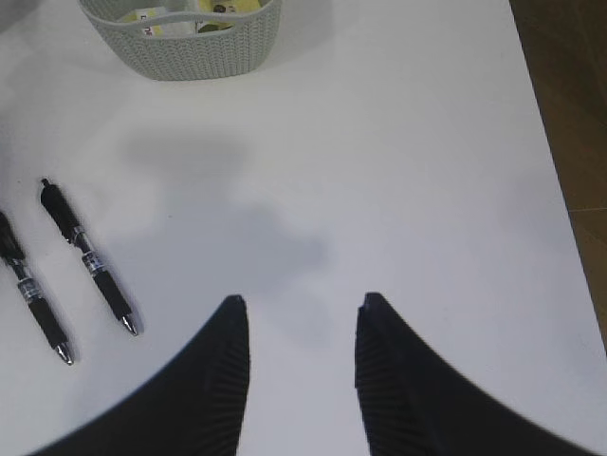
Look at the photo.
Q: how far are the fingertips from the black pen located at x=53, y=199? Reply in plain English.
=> From the end effector fingertips to the black pen located at x=53, y=199 it is 31.7 cm.
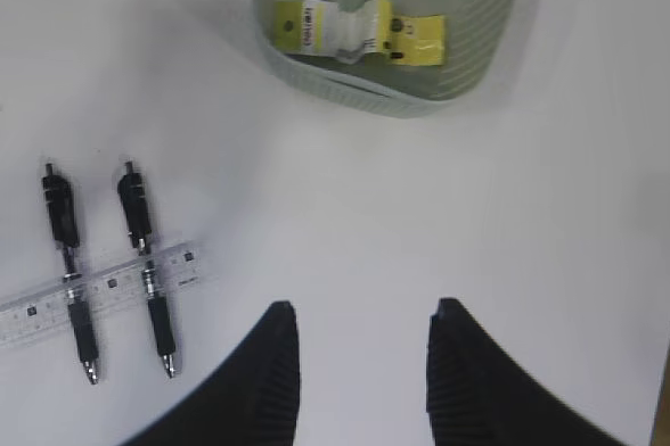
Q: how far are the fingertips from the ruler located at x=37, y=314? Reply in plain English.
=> From the end effector fingertips to the ruler located at x=37, y=314 it is 32.3 cm.
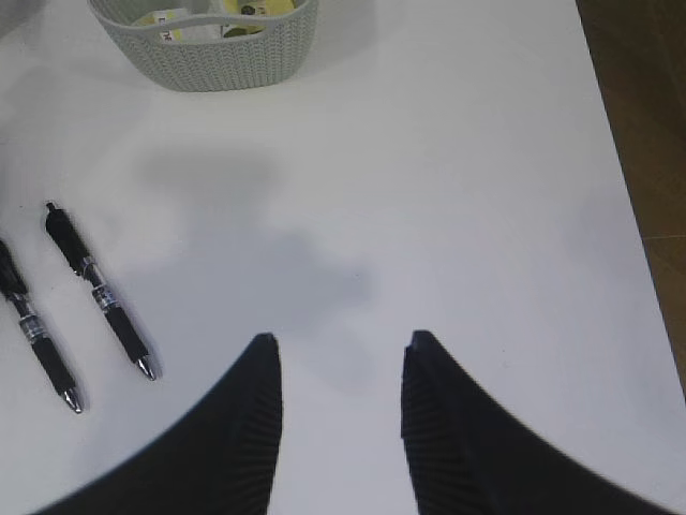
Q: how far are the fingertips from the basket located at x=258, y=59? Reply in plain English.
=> From the end effector fingertips to the basket located at x=258, y=59 it is 29.5 cm.
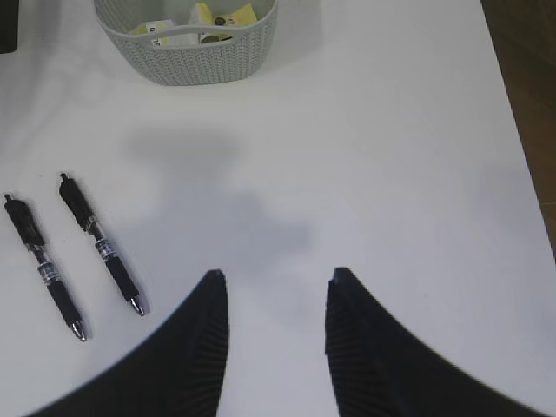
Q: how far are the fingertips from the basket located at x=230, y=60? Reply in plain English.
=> From the end effector fingertips to the basket located at x=230, y=60 it is 29.4 cm.
